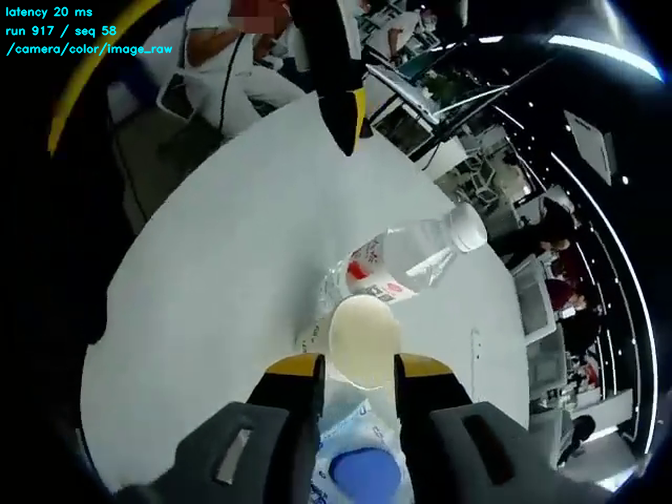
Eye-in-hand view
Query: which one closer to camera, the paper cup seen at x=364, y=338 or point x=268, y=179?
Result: paper cup seen at x=364, y=338
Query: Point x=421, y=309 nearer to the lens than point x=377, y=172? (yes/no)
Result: Yes.
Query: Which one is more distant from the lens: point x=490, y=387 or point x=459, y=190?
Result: point x=459, y=190
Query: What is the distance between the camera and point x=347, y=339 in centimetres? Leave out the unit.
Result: 16.7
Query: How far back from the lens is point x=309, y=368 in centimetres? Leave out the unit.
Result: 8.9
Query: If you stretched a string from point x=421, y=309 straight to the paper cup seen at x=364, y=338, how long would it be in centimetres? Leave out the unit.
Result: 24.0
